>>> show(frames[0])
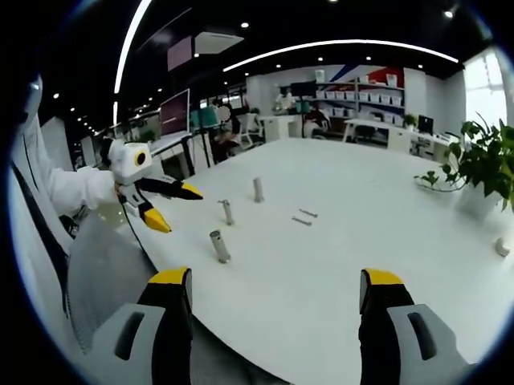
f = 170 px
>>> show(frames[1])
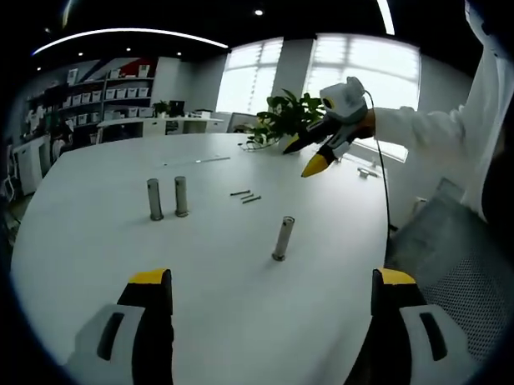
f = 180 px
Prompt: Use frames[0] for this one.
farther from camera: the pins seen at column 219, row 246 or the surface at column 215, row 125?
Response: The surface at column 215, row 125

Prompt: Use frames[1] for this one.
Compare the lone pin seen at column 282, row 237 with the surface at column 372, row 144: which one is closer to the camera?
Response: The lone pin seen at column 282, row 237

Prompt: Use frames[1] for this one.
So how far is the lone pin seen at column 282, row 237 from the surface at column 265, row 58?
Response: 387.5 cm

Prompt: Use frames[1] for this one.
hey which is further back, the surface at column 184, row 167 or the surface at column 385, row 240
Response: The surface at column 184, row 167

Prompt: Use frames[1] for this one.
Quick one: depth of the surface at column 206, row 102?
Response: 427.9 cm

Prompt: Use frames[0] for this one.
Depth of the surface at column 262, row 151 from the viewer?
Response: 94.5 cm

